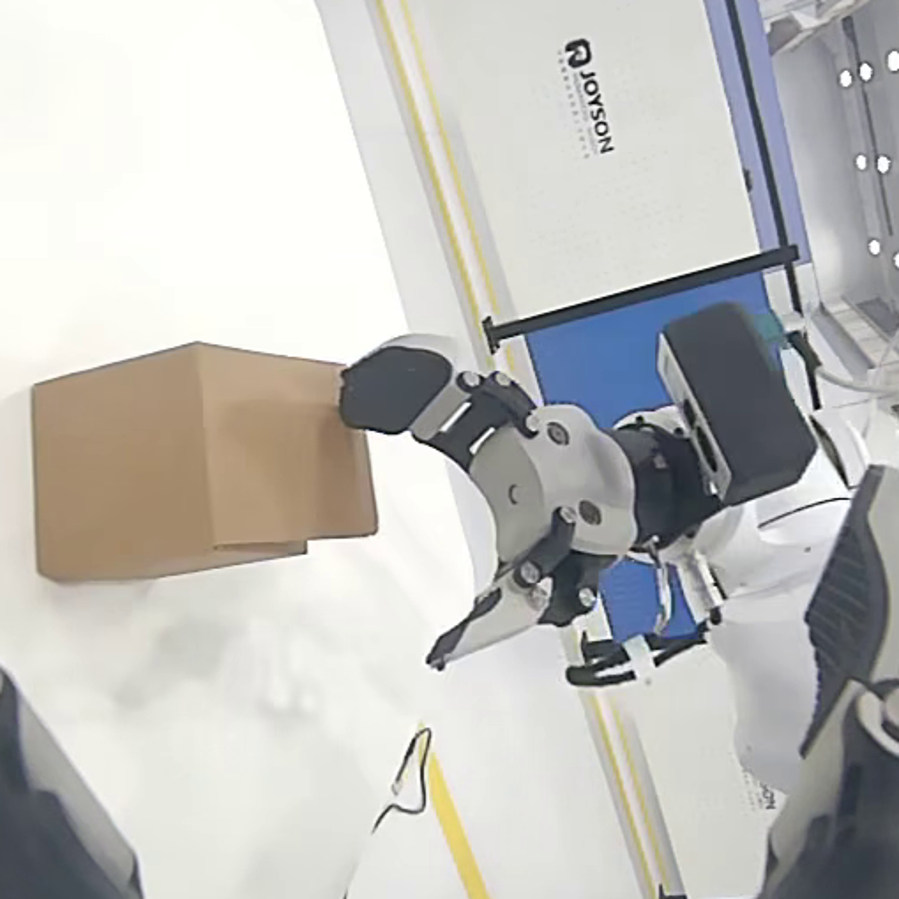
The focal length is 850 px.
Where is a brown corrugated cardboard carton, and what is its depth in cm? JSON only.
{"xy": [196, 456], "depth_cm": 31.1}
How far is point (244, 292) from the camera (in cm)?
52.9
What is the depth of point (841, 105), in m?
6.343
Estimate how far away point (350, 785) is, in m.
0.547
